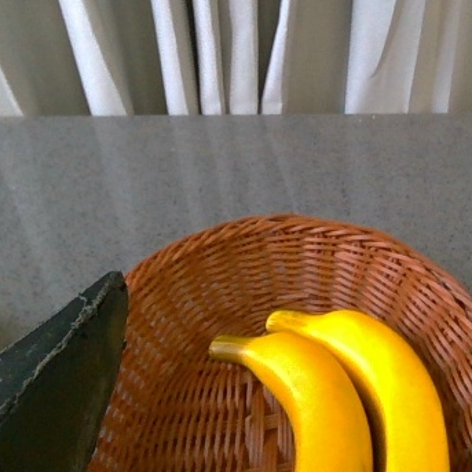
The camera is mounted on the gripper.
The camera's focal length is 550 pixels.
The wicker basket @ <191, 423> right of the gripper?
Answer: no
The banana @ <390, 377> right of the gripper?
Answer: yes
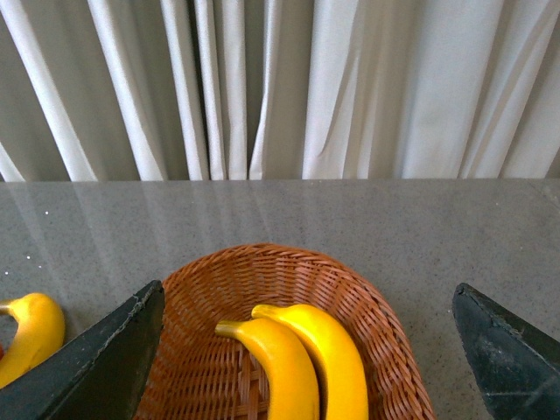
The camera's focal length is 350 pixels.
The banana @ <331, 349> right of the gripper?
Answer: yes
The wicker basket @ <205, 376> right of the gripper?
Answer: no
